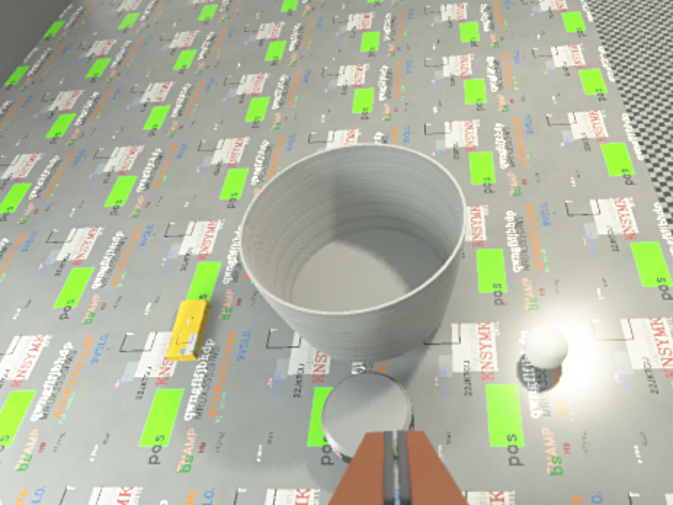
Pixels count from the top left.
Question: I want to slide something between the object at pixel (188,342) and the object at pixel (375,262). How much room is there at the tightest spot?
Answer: 9.3 cm

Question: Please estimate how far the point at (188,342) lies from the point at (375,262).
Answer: 22.9 cm

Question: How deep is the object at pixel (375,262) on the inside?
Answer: 11.9 cm

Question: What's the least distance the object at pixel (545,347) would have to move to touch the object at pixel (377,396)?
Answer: 12.2 cm

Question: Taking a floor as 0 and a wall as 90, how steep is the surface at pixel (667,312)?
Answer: 0 degrees

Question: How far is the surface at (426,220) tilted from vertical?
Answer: 11 degrees

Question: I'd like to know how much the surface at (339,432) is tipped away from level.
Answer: 1 degree

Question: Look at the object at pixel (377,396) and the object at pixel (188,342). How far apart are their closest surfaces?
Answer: 17.0 cm

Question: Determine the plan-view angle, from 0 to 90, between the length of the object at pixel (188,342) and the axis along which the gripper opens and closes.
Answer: 88 degrees

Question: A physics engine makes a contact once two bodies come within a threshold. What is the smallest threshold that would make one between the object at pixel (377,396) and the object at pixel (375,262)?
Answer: 1.9 cm

